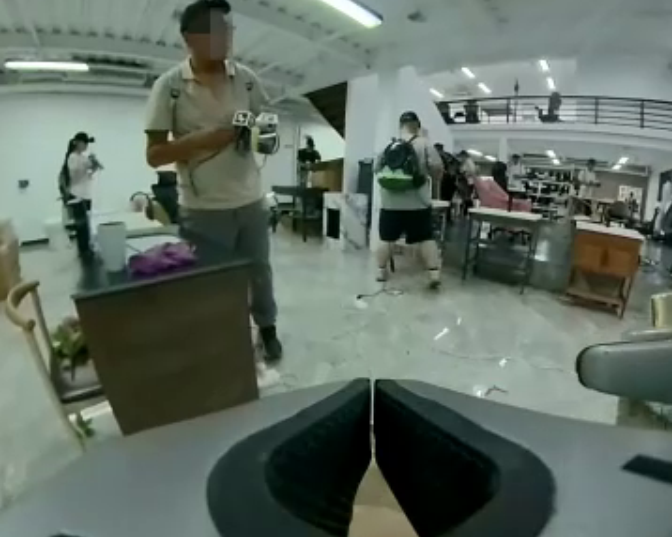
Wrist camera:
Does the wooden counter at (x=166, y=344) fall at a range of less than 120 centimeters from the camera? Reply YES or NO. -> YES
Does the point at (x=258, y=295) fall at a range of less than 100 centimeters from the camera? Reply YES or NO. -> NO
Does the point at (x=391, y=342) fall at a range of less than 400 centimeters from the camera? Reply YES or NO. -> YES
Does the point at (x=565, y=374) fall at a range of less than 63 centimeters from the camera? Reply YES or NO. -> NO
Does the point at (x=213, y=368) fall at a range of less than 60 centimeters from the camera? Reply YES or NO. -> NO
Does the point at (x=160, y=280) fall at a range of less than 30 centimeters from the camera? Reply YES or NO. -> NO
